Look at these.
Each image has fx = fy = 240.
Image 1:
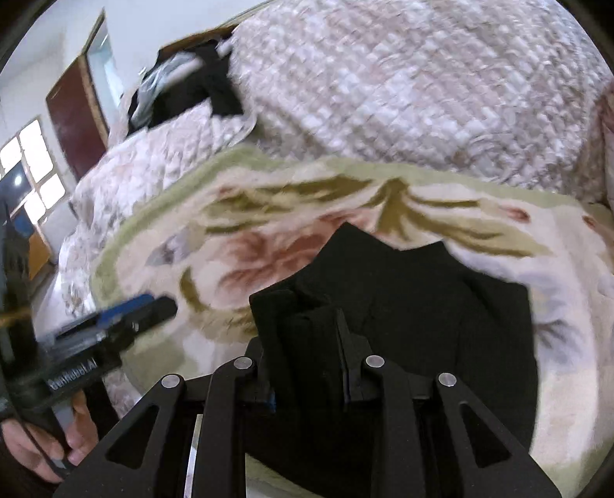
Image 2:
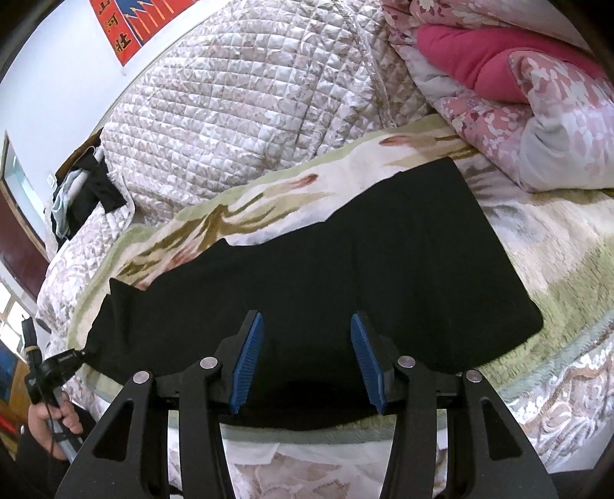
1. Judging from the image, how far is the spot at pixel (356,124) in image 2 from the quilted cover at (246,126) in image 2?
About 0.246 m.
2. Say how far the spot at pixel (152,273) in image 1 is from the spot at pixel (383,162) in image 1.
About 0.446 m.
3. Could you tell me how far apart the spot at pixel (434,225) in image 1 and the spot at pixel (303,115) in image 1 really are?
About 0.363 m.
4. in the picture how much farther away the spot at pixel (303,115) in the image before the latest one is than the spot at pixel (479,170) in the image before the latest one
About 0.113 m.
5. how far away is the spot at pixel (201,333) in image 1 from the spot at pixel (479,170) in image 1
About 0.509 m.
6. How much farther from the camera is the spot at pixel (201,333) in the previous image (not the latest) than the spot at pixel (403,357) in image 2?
0.128 m.
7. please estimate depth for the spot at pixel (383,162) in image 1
About 0.442 m.
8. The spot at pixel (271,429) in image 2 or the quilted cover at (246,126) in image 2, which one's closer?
The spot at pixel (271,429) in image 2.
